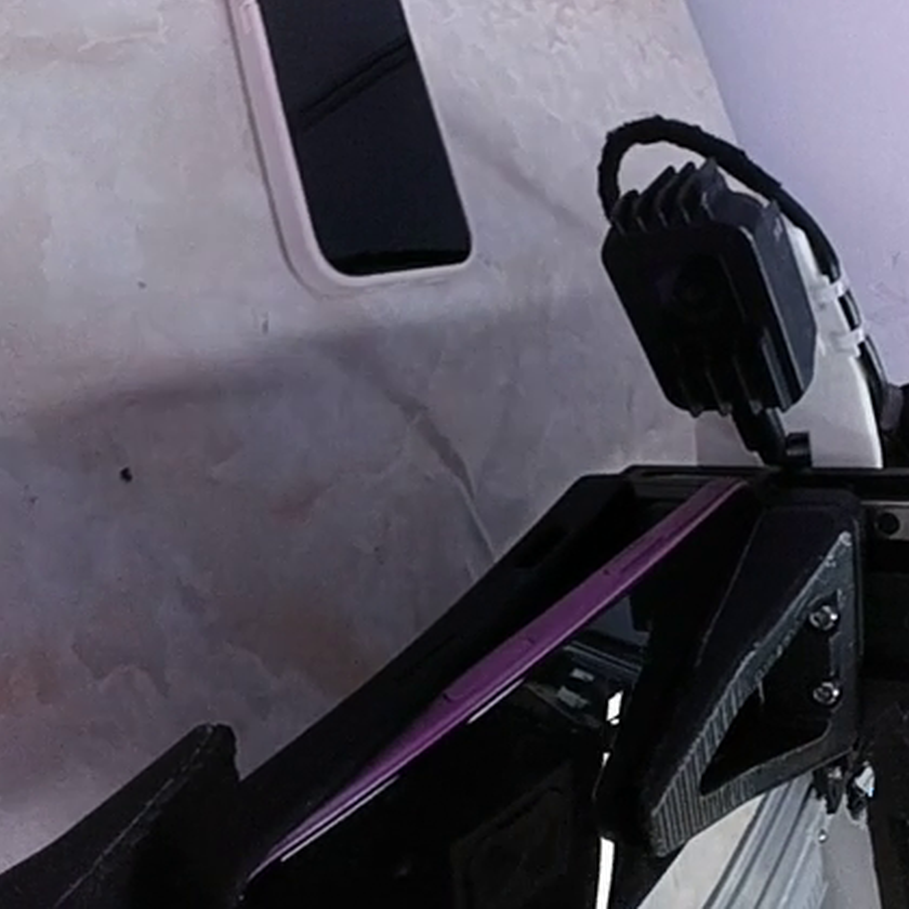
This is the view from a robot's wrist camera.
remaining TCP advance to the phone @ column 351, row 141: 6.5 inches
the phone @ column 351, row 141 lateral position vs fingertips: 2.3 inches left
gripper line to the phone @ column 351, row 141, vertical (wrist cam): 2.3 inches up
